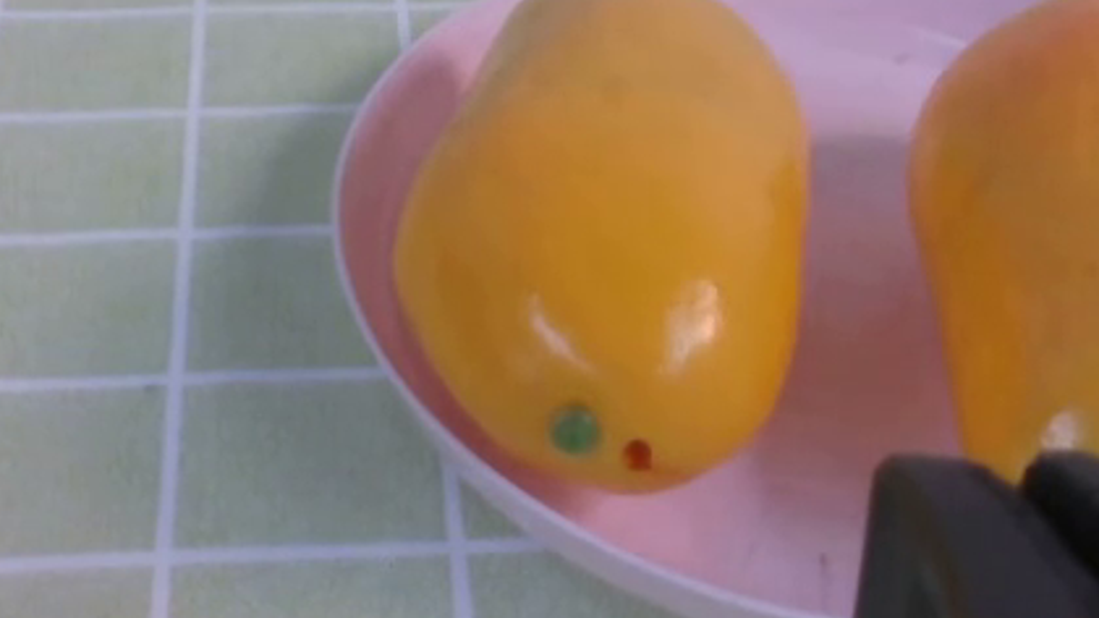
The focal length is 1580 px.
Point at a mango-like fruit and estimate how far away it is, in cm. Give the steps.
Location: (603, 226)
Opposite edges: (409, 190), (802, 265)
Size in the image = √((802 − 409)² + (265 − 190)²) = 400 px
Real size ≈ 6.4 cm
Distance from the camera = focal length × real size / size in the image = 1580 × 6.4 / 400 = 25.3 cm
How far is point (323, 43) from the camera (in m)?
0.364
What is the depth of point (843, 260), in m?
0.308
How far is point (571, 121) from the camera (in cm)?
24.6
